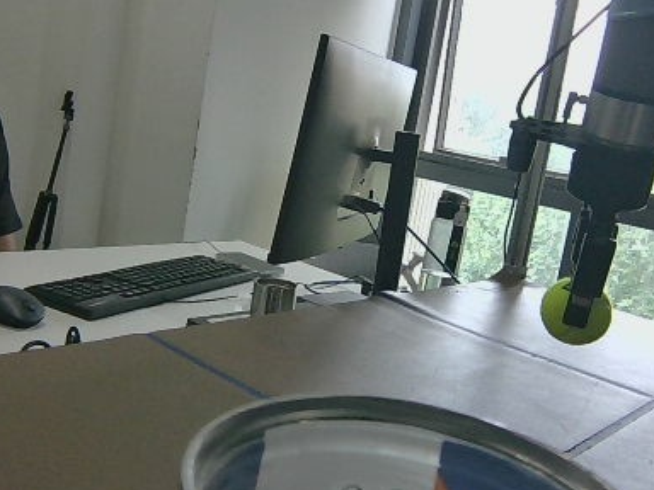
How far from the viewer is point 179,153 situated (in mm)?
2491

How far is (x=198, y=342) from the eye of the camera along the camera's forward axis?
0.819m

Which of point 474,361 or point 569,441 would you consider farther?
point 474,361

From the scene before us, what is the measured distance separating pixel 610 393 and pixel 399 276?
483 millimetres

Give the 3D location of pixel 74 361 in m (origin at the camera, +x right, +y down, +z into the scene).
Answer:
(-0.225, 0.104, 0.714)

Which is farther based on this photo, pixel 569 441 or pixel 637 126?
pixel 569 441

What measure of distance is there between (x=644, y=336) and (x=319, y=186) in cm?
52.6

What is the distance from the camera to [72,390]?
657mm

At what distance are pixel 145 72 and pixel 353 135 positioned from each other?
1.535 metres

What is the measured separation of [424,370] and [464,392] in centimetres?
5.9

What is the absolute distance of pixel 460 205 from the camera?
4.680 feet

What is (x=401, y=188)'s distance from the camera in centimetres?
127.0

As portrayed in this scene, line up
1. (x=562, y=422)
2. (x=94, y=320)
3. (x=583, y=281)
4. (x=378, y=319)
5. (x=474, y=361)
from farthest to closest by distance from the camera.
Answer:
1. (x=94, y=320)
2. (x=378, y=319)
3. (x=474, y=361)
4. (x=562, y=422)
5. (x=583, y=281)

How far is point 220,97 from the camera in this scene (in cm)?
247.5

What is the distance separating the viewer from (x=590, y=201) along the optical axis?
657mm

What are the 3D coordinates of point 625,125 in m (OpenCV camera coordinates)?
(0.233, -0.093, 0.611)

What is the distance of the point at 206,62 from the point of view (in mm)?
2403

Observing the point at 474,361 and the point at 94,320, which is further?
the point at 94,320

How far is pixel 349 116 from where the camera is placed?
1172 millimetres

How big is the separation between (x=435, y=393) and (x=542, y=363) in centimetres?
22.0

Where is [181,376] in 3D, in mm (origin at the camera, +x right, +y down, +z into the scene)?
(-132, 119, 723)

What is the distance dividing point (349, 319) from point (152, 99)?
5.719 feet

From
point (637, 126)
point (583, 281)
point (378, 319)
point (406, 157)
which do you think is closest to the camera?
point (637, 126)
